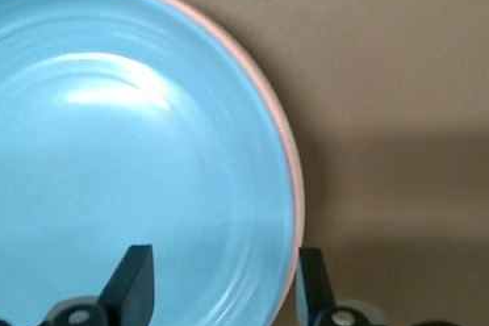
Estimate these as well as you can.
What is the blue plate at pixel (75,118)'s position relative to the fingertips, in the tool frame?
Left by 81 millimeters, up by 35 millimeters and forward by 96 millimeters.
